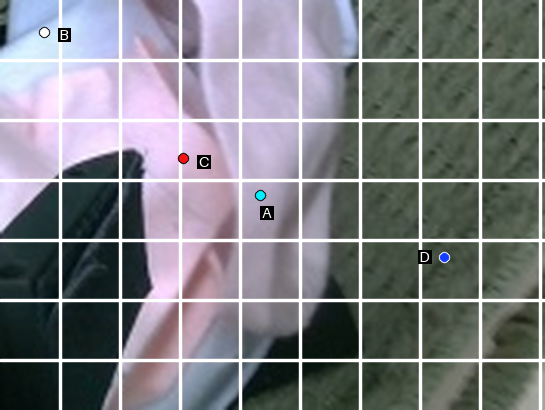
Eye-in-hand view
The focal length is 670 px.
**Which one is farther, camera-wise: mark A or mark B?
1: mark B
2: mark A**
1

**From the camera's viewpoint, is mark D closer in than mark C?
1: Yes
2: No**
2

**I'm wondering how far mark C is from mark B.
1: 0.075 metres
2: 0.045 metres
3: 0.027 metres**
1

